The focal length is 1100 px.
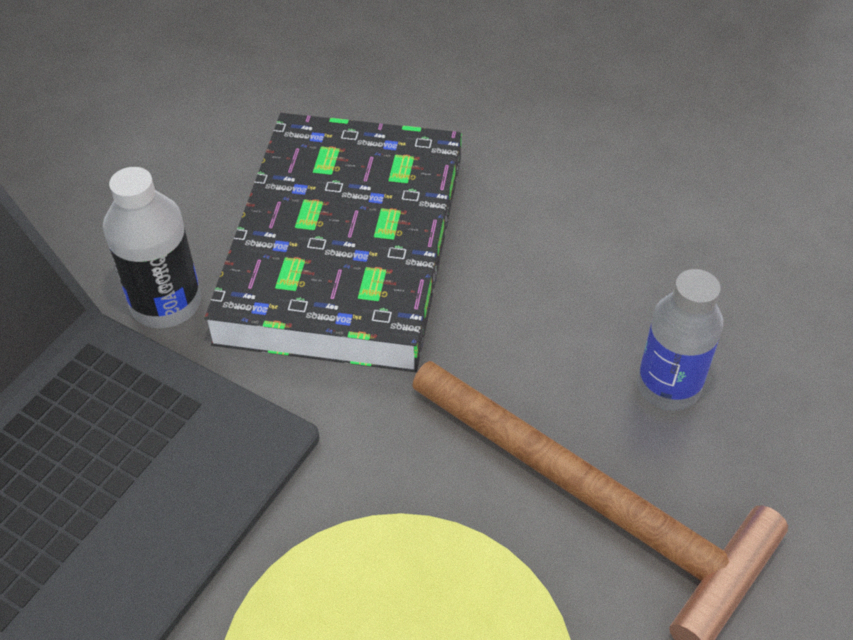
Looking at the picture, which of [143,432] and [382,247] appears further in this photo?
[382,247]

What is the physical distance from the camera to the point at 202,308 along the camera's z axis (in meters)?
0.89

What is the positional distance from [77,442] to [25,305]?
0.376 feet

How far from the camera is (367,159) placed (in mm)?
951

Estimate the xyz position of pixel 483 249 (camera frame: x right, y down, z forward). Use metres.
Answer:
(0.048, -0.060, 0.932)

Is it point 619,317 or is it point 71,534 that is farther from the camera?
point 619,317

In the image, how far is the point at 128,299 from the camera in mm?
867

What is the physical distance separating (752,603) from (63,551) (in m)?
0.46

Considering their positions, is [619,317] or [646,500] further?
[619,317]

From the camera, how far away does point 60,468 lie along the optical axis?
30.84 inches

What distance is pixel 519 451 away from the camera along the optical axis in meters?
0.79

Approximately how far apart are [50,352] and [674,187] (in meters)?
0.55

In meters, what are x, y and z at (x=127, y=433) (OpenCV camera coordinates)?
(-0.218, 0.083, 0.802)

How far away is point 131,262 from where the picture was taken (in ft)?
2.68

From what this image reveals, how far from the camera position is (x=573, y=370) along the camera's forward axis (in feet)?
2.80

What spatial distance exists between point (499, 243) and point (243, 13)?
41.0 cm

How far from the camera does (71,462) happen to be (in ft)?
2.58
